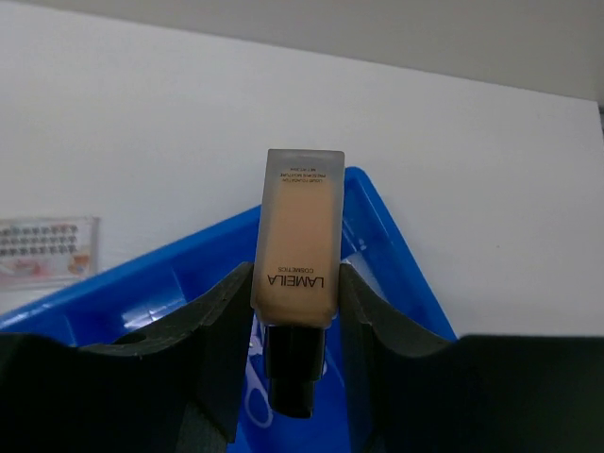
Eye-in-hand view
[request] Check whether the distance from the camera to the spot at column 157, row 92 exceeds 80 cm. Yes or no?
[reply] No
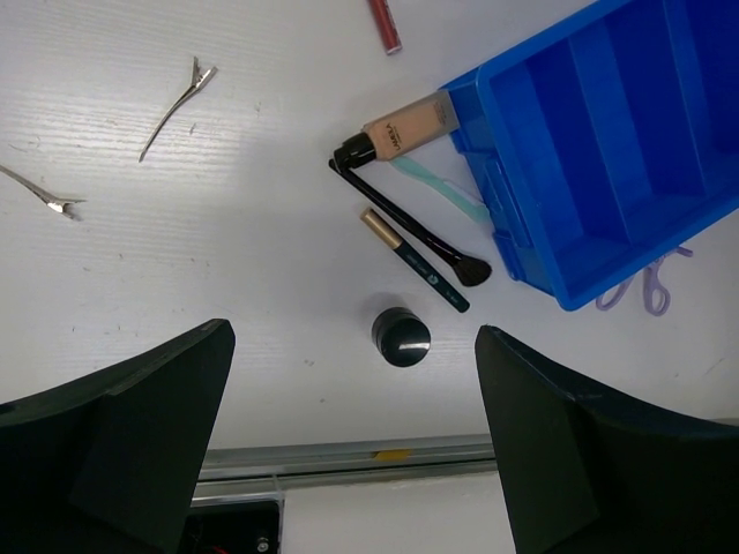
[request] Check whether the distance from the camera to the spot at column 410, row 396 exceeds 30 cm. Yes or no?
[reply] Yes
